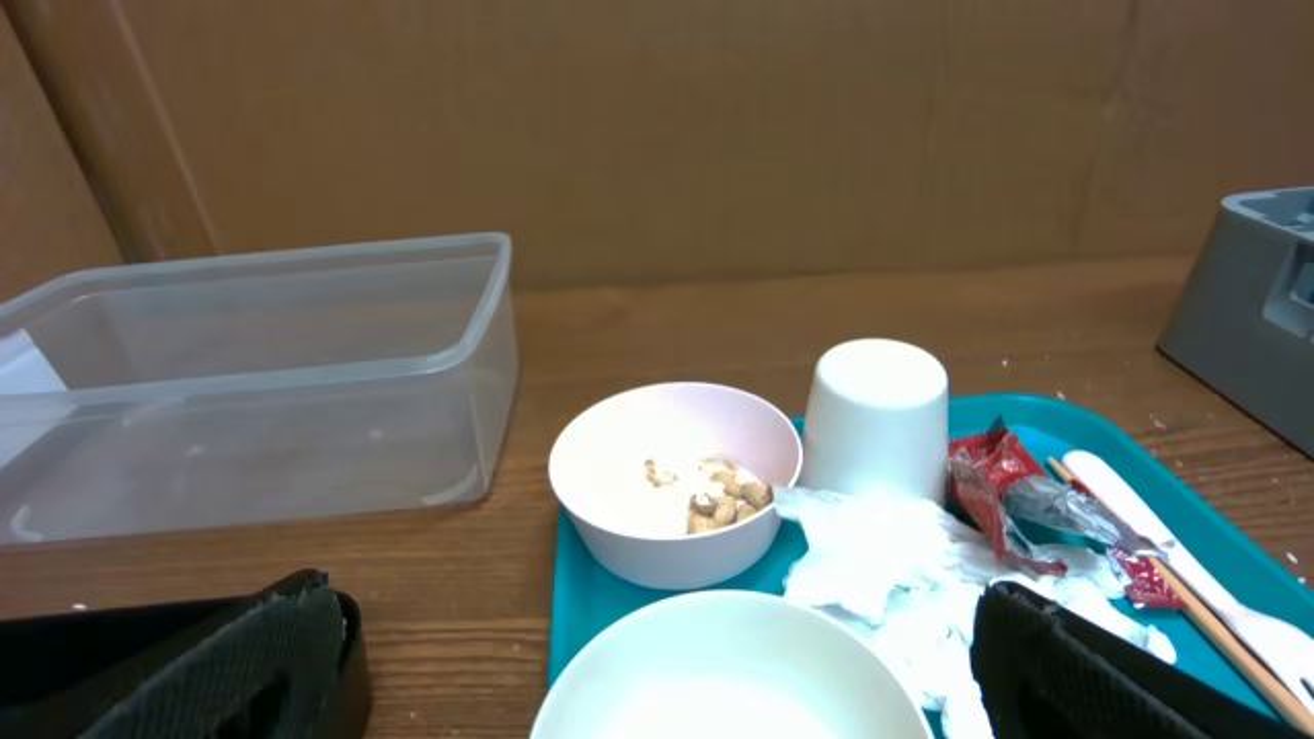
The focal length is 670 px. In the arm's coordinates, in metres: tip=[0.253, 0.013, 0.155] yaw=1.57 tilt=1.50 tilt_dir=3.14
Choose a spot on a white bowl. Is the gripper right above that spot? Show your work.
White bowl: pixel (723, 664)
Spot straight below the gripper: below the image
Gap right in the image: about 0.017 m
Gap up in the image: about 0.090 m
Image right, in the arm's axes = (cos(yaw), sin(yaw)) = (cos(1.57), sin(1.57)) = (0.001, 1.000)
Image up, in the arm's axes = (-sin(yaw), cos(yaw)) = (-1.000, 0.001)
Move = gap right * image right + gap up * image up = 0.017 * (0.001, 1.000) + 0.090 * (-1.000, 0.001) = (-0.090, 0.017) m
New position = tip + move = (0.253, 0.013) + (-0.090, 0.017) = (0.163, 0.030) m
Length of the move = sqrt((-0.090)^2 + 0.017^2) = 0.092 m
Lined up (within 0.02 m)? 0.092 >= 0.02, so no
